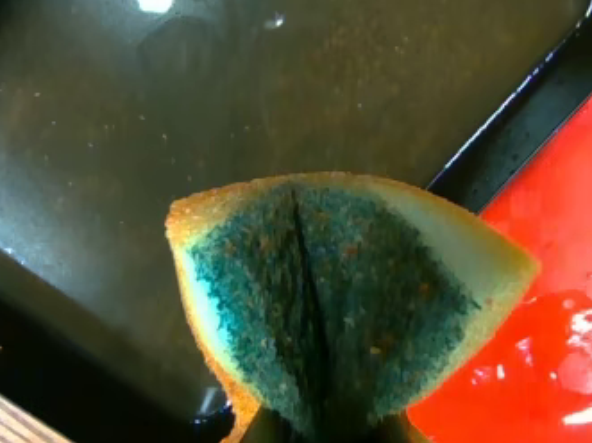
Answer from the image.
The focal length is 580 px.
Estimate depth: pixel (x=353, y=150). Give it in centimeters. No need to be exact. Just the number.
23
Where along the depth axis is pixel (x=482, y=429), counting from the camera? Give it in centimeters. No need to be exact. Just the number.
27
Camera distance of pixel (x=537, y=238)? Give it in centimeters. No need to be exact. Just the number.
24
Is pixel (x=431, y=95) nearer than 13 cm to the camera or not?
No
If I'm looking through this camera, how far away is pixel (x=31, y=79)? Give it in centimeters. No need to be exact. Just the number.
22
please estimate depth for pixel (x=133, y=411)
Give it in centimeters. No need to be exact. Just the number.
25
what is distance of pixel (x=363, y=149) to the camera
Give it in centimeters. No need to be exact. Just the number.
23
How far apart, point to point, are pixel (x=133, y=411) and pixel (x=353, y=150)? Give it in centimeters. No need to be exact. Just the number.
14
